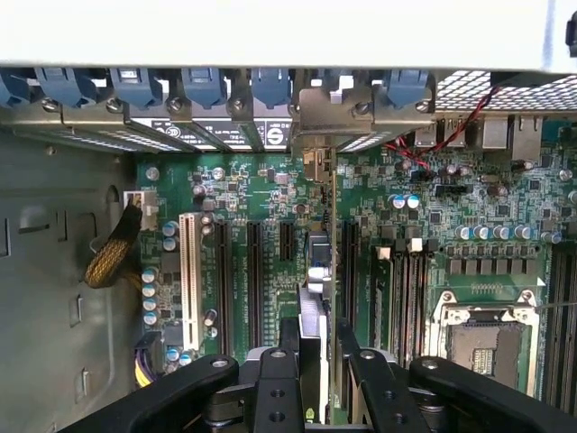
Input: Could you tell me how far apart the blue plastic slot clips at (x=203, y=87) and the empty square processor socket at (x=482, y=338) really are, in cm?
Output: Looks like 23.9 cm.
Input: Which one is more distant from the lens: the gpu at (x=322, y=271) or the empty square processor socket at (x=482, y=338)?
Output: The empty square processor socket is farther.
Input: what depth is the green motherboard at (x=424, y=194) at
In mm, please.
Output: The green motherboard at (x=424, y=194) sits about 231 mm away.
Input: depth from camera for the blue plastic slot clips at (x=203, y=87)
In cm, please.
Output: Around 10.3 cm.
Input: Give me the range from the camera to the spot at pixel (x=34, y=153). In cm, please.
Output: That's 14.2 cm.
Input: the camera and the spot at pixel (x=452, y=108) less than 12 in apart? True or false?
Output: True
